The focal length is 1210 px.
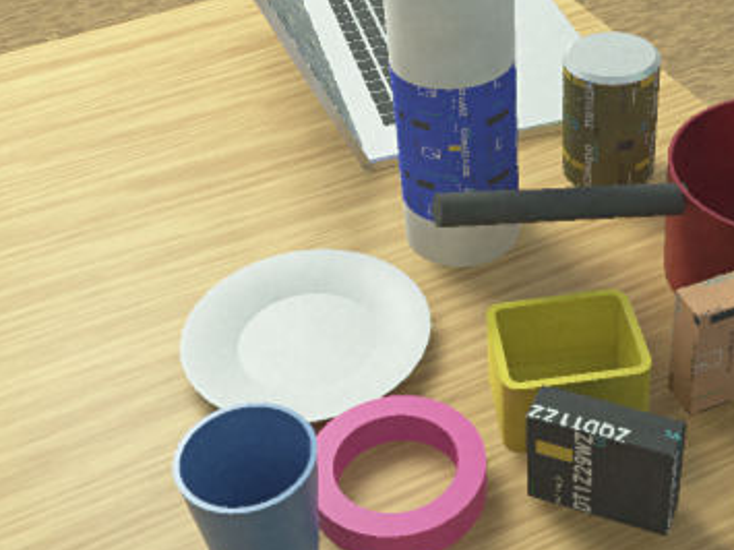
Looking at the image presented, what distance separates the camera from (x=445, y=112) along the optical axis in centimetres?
81.4

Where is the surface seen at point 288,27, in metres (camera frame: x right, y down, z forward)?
(-0.060, -0.189, 0.926)

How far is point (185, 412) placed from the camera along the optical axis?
2.683 ft

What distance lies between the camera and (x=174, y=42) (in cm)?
119.9

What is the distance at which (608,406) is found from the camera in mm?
688

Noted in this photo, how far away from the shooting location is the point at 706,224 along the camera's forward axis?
0.780m

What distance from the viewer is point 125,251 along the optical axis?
3.133ft

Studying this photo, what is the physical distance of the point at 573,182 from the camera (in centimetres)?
95.6

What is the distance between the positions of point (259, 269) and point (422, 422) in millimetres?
203

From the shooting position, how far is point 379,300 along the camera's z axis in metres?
0.869

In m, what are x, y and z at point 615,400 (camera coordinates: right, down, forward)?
(0.152, 0.076, 0.736)
